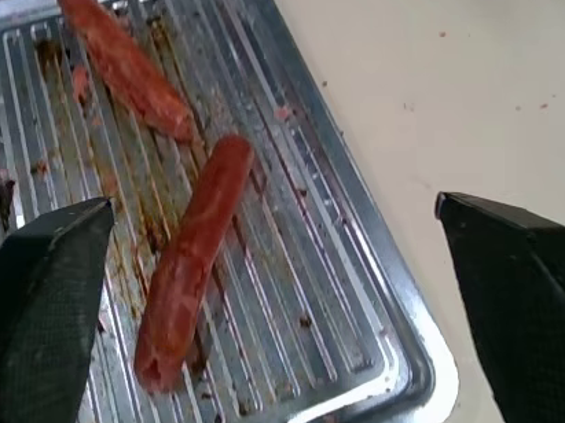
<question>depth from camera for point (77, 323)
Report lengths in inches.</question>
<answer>3.1 inches</answer>
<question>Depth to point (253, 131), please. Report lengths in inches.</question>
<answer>8.9 inches</answer>
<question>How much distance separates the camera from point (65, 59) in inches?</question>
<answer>9.1 inches</answer>
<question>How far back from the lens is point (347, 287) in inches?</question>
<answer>8.0 inches</answer>
